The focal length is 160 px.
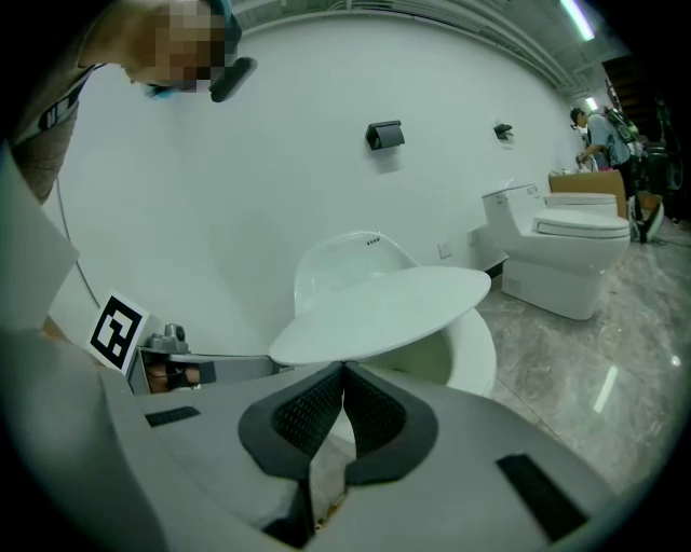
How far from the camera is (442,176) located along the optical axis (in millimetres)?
789

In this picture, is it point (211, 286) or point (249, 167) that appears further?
point (211, 286)

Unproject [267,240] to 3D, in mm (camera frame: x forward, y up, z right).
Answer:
(808, 188, -412)

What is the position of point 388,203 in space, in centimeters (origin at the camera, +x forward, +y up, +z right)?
(80.8, 39.0, 23.1)

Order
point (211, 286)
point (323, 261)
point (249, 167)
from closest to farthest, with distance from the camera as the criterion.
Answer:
point (323, 261) < point (249, 167) < point (211, 286)

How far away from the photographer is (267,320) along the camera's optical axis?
895mm

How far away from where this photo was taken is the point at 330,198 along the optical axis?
78.7 cm

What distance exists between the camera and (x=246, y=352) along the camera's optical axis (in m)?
0.93

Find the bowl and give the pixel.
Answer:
(474, 344)

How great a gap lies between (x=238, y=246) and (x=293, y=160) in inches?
21.79

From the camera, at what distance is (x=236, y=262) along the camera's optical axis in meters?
0.82

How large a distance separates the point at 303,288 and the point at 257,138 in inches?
35.36

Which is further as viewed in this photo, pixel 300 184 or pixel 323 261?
pixel 300 184

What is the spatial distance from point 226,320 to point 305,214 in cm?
81.5

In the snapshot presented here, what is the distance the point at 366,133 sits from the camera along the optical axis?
697 millimetres

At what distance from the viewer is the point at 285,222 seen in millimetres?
796

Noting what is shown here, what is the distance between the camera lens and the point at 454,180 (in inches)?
31.33

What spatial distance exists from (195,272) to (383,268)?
1.05 meters
